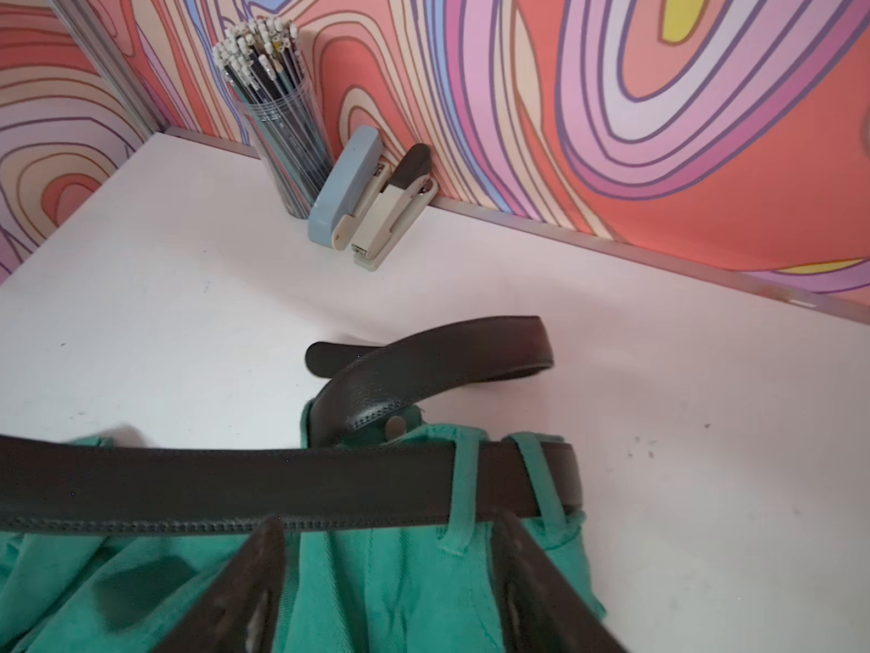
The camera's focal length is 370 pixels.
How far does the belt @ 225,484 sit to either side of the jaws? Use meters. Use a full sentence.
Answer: The side-to-side move that centers the gripper on the belt @ 225,484 is 0.08 m left.
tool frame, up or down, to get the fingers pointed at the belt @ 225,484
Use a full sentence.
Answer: In the end effector's frame, the vertical direction toward the belt @ 225,484 is down.
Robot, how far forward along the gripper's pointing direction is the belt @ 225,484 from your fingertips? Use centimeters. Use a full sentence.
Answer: In the pointing direction, the distance still to close between the jaws and the belt @ 225,484 is 5 cm.
